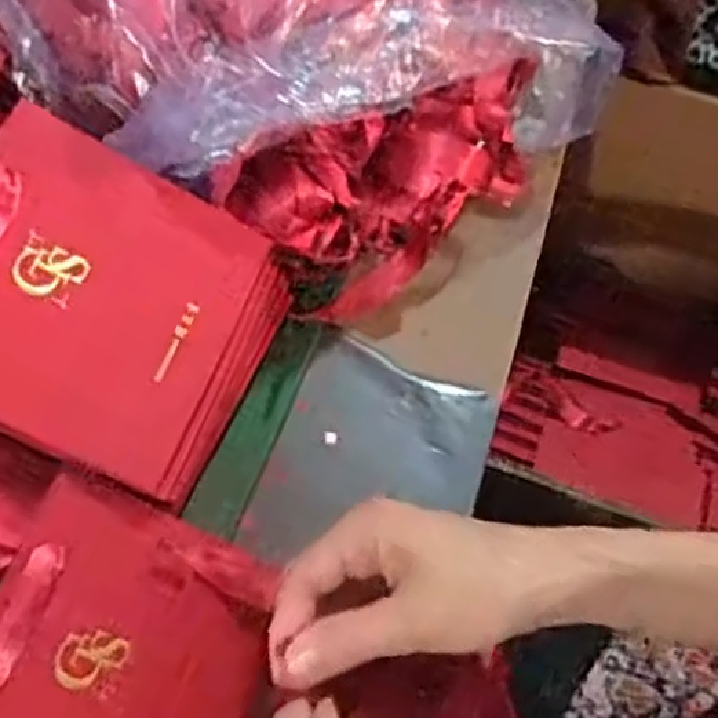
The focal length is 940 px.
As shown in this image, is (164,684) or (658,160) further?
(658,160)

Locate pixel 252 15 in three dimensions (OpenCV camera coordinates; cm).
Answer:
(-5.2, -16.9, 44.8)

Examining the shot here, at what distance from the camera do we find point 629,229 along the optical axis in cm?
90.4

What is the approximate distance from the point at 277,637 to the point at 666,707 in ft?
0.834

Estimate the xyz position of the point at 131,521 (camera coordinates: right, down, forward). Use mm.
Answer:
(-103, 73, 423)

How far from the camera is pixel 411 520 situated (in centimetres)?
40.6

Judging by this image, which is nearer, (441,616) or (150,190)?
(441,616)

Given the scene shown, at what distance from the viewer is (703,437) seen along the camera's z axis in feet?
2.827

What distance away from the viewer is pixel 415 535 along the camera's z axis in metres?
0.403

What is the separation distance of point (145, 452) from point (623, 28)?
50.4 centimetres

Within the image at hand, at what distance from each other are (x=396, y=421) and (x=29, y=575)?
210 millimetres

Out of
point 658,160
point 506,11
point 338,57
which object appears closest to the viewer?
point 338,57

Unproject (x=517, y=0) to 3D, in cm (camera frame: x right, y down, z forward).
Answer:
(8.4, -19.0, 48.8)

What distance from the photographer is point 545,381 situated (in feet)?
2.889

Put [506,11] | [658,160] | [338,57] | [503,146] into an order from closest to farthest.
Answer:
[338,57] < [506,11] < [503,146] < [658,160]

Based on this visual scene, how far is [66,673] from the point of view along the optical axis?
0.405m

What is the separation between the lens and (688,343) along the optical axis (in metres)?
0.984

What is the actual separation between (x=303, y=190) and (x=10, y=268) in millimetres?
151

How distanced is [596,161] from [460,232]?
32.0 cm

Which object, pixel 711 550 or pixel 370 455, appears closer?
pixel 711 550

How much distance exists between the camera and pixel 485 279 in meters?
0.552

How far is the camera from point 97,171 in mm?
433

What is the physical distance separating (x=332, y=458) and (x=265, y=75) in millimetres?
208
